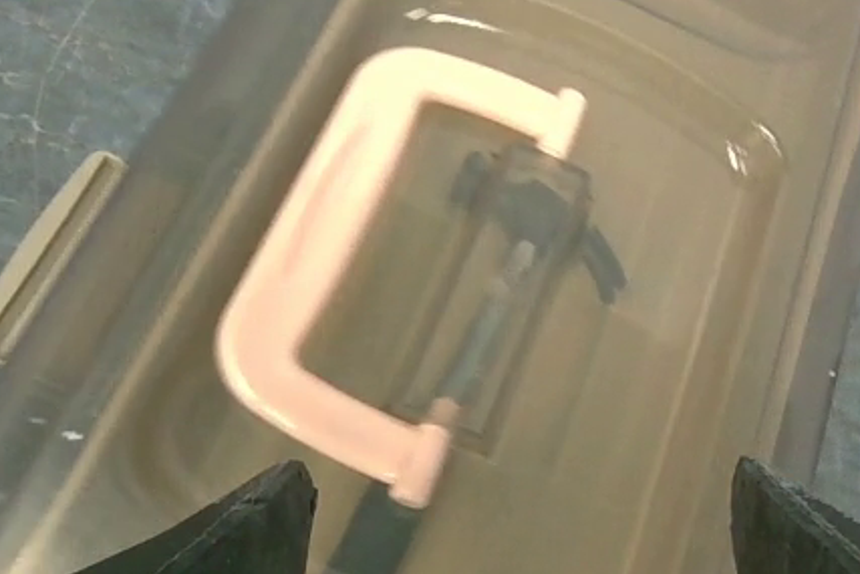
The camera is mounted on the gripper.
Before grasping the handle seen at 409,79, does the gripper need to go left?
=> yep
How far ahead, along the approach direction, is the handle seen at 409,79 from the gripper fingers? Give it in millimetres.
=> 127
